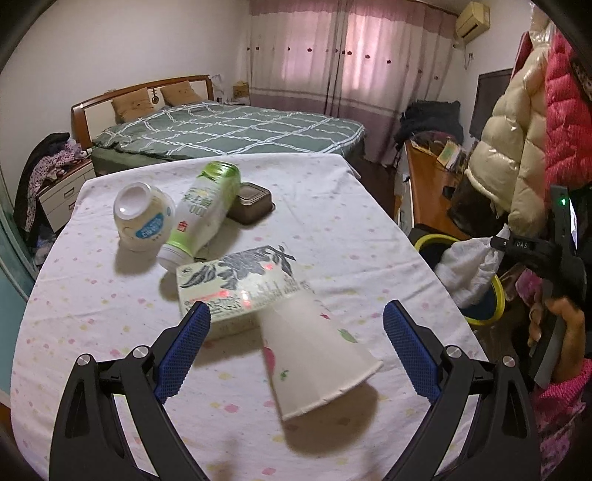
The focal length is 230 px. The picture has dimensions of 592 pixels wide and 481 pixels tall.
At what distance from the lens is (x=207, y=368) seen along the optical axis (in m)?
0.16

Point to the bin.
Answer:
(496,296)

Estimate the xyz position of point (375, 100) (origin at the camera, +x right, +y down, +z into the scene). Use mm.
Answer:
(1037, -1810, 2340)

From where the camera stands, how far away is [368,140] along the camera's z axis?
2.63 metres

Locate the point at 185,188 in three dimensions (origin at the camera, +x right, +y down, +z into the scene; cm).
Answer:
(-20.0, -10.1, 37.7)

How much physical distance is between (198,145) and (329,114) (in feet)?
7.22

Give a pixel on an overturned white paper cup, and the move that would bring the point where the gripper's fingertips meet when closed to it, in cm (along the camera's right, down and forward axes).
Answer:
[315,355], offset (1.4, 3.8, 0.5)

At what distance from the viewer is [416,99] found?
7.155 ft

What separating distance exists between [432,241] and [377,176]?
2.26 m

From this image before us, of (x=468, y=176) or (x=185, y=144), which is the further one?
(x=185, y=144)

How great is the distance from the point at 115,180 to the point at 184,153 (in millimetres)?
736

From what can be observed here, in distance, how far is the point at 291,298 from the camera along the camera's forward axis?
0.545 ft

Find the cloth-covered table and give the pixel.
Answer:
(92, 333)

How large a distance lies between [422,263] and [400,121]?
2.66 m

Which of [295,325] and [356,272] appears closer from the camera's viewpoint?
[295,325]

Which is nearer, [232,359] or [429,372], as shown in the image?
[429,372]

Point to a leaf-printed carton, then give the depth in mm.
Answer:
(236, 285), 195 mm

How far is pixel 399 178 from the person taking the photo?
1.75m

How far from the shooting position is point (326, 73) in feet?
7.73

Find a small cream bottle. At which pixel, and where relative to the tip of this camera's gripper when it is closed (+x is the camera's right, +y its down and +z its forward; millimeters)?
(144,218), offset (-173, -64, 93)

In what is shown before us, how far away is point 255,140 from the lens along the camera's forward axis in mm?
1205

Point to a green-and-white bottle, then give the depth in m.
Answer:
(199, 214), 0.230 m

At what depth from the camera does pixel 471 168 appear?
497mm
